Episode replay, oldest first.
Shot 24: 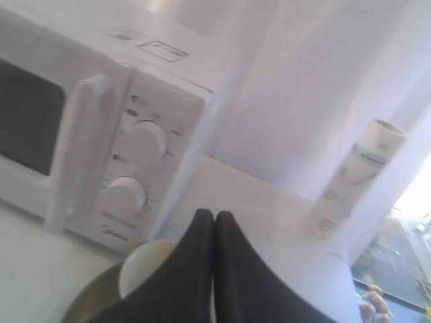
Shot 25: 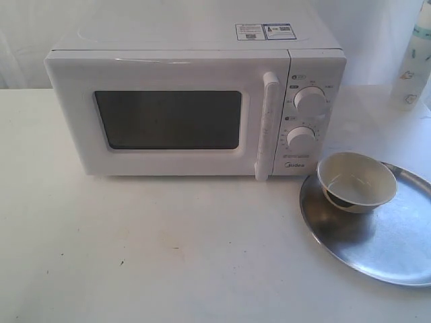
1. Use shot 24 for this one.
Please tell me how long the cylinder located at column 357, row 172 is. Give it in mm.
261 millimeters.
